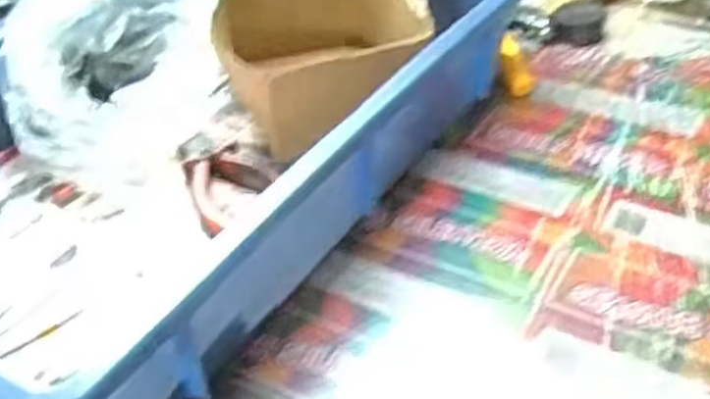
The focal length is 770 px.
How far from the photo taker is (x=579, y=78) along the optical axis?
56.6cm

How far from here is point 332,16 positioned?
0.60 metres

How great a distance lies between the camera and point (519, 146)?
51.0 cm

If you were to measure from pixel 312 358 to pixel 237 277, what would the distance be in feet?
0.20

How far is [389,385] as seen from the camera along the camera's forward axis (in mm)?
366

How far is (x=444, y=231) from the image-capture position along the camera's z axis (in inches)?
17.56

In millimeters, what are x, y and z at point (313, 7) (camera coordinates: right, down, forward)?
(-32, -149, 604)

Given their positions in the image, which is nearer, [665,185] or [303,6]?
[665,185]

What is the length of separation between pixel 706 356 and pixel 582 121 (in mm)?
207

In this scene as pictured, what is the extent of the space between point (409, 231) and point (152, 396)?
0.603 feet

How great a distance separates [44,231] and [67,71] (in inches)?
4.35

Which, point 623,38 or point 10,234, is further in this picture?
point 623,38

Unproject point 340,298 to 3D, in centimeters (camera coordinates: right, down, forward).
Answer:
(-0.8, 5.3, 41.0)

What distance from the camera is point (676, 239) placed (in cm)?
43.0

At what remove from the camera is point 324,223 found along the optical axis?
16.13 inches

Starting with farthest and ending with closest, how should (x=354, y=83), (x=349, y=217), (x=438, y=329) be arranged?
(x=354, y=83)
(x=349, y=217)
(x=438, y=329)

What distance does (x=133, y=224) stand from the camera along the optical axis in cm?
46.7

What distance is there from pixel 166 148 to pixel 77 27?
9.6 cm

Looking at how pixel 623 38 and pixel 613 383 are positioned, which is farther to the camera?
pixel 623 38

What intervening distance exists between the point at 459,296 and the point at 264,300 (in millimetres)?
103

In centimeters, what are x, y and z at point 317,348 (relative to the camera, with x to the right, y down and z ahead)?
(-1.9, 7.5, 38.3)

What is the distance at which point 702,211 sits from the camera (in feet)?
1.47

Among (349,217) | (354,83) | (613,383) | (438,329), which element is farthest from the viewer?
(354,83)
